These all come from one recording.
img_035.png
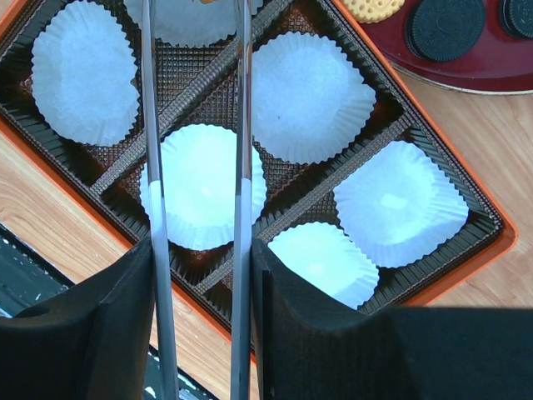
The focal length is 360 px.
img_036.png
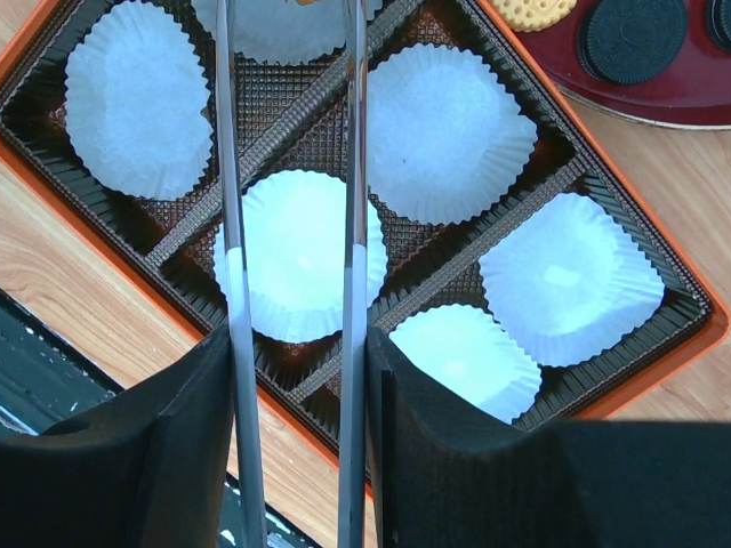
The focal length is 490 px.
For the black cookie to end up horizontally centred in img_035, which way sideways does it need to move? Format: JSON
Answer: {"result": "left"}
